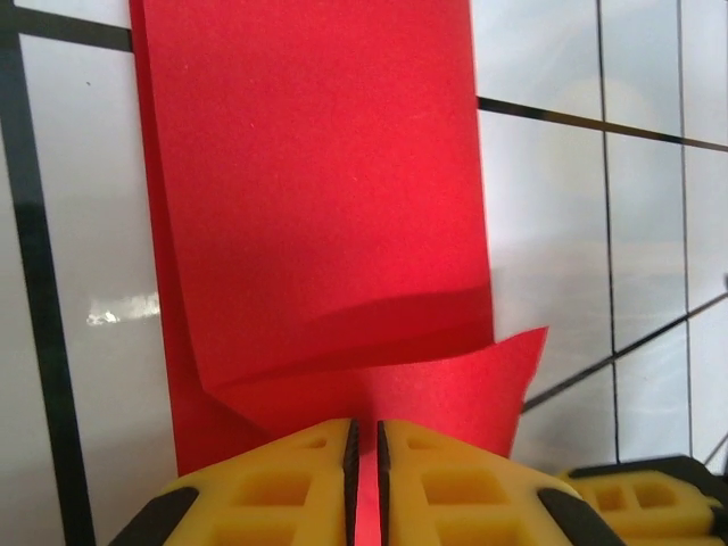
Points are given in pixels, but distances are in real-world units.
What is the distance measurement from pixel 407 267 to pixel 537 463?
0.314ft

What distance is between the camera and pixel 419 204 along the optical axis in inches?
4.69

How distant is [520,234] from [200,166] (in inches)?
4.20

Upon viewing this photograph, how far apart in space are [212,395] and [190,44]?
6.5 centimetres

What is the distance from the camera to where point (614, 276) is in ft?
0.65

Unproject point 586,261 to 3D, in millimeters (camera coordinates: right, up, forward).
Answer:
(90, 6, 180)

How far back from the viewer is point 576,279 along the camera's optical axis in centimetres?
17.5

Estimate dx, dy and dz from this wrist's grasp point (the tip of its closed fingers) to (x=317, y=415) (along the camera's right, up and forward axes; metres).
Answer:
(-0.011, 0.004, 0.003)

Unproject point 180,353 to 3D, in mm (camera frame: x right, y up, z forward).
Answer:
(-33, -14, 82)

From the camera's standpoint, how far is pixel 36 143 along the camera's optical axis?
6.8 centimetres

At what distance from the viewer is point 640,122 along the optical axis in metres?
0.21

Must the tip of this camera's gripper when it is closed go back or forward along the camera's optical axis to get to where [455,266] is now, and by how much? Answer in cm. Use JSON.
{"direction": "forward", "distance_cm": 3.5}

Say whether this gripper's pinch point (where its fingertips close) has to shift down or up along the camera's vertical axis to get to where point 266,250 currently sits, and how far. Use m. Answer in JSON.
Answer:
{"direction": "up", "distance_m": 0.039}

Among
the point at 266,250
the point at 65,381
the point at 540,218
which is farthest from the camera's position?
the point at 540,218

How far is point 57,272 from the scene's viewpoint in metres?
0.07

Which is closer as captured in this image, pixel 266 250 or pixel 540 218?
pixel 266 250

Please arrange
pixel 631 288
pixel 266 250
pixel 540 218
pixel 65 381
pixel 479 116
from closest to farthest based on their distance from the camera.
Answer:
pixel 65 381, pixel 266 250, pixel 479 116, pixel 540 218, pixel 631 288

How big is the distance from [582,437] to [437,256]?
11.3cm

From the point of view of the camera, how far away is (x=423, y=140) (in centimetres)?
12.0

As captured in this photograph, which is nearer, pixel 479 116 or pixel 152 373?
pixel 152 373

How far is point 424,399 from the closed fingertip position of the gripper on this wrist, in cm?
2.6

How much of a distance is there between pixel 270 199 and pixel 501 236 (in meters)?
0.08

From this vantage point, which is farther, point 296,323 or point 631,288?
point 631,288

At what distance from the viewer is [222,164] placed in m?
0.09

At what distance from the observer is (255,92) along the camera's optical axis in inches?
3.54

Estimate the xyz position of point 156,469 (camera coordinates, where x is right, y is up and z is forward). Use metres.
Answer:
(-0.037, -0.035, 0.080)

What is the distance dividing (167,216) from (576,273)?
0.498 feet
